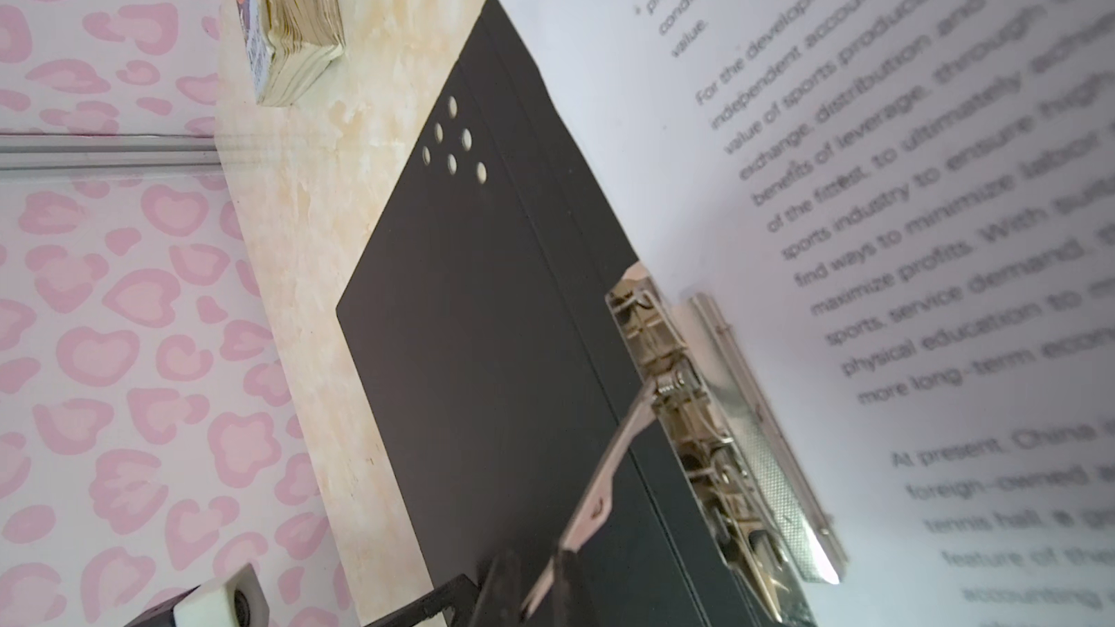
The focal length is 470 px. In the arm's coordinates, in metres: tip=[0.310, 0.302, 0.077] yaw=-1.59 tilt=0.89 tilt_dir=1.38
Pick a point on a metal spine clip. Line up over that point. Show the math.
Metal spine clip: pixel (776, 540)
Where the gripper would land: (692, 458)
Offset right in the picture ≈ 0.024 m
Offset up in the picture ≈ -0.010 m
Picture right, in the arm's axes = (cos(yaw), sin(yaw)) = (cos(-1.59), sin(-1.59)) = (-0.019, -1.000)
Picture up, in the arm's axes = (-sin(yaw), cos(yaw)) = (1.000, -0.019)
Move = offset right × picture right + offset up × picture up = 0.024 × (-0.019, -1.000) + (-0.010) × (1.000, -0.019) = (-0.010, -0.024) m
New position = tip + move = (0.310, 0.302) + (-0.010, -0.024) = (0.300, 0.278) m
Length of the move = √((-0.010)² + (-0.024)²) = 0.026 m
Lined up to begin with (within 0.02 m)? 0.026 ≥ 0.02, so no
